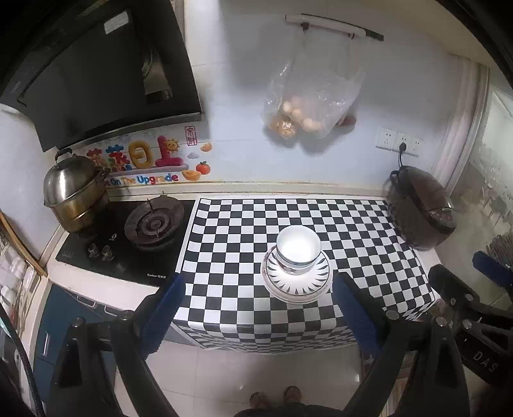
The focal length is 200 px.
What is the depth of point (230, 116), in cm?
61.9
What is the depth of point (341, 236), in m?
0.662
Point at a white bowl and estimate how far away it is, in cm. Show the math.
Location: (298, 249)
Edges: (298, 225), (298, 274)
Span in pixels = 274 - 225 = 49 px
True span ≈ 12.7 cm
Distance from the camera = focal length × true span / span in pixels = 200 × 12.7 / 49 = 51.8 cm
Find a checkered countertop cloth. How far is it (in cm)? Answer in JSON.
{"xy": [289, 211], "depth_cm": 74.6}
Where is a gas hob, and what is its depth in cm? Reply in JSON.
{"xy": [154, 224], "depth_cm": 65.5}
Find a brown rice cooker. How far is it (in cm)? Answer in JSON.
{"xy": [420, 208], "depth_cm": 51.3}
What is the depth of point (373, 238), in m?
0.652
